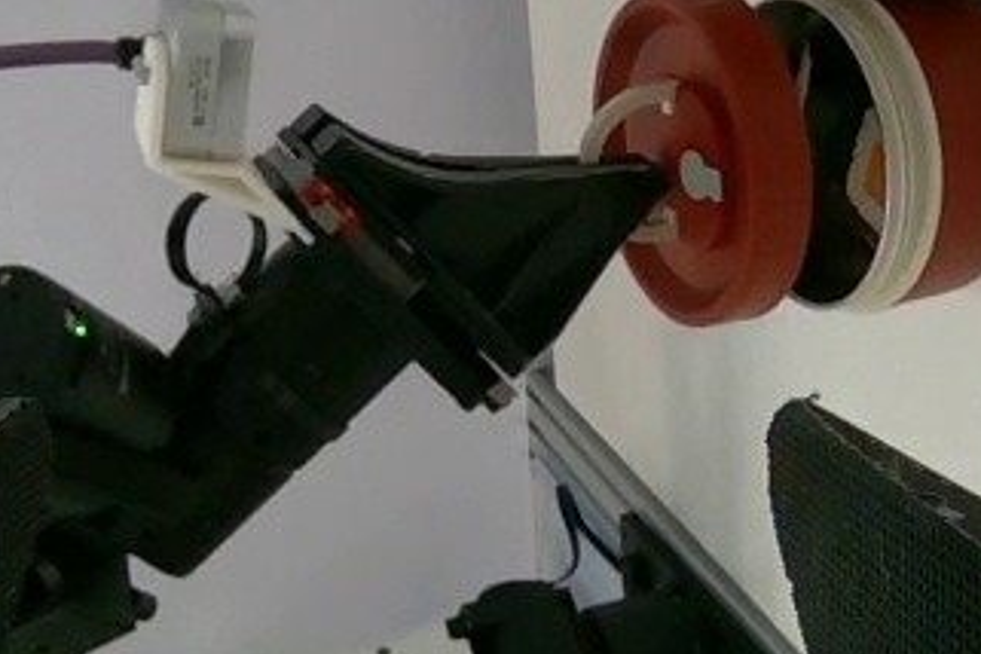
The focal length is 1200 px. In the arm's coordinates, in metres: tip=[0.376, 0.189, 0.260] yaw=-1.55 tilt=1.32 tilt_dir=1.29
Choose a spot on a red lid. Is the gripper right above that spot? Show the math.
Red lid: at (741, 206)
Spot straight below the gripper: right of the image
Gap right in the image ≈ -0.165 m
Gap up in the image ≈ -0.089 m
Image right, in the arm's axes = (cos(yaw), sin(yaw)) = (cos(-1.55), sin(-1.55)) = (0.021, -1.000)
Image up, in the arm's axes = (-sin(yaw), cos(yaw)) = (1.000, 0.021)
Move = gap right * image right + gap up * image up = -0.165 * (0.021, -1.000) + (-0.089) * (1.000, 0.021) = (-0.092, 0.163) m
New position = tip + move = (0.376, 0.189) + (-0.092, 0.163) = (0.284, 0.352) m
Length of the move = sqrt((-0.092)^2 + 0.163^2) = 0.187 m
Lined up (within 0.02 m)? 0.187 >= 0.02, so no
